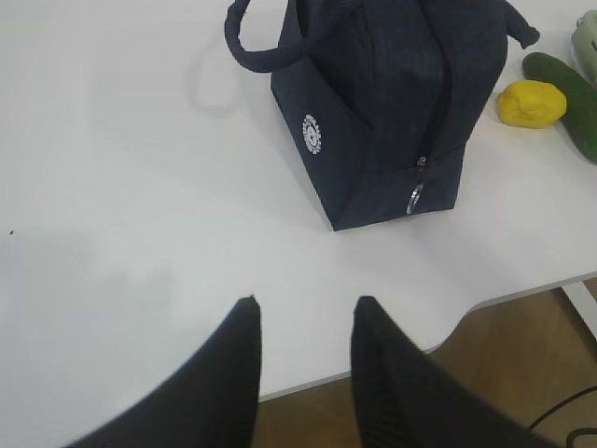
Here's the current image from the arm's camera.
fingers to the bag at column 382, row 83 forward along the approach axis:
225 mm
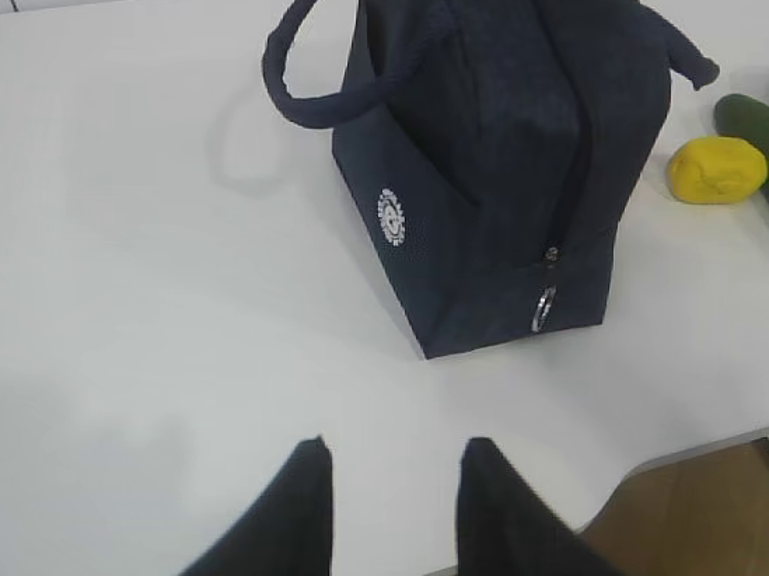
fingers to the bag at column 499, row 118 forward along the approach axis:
232 mm
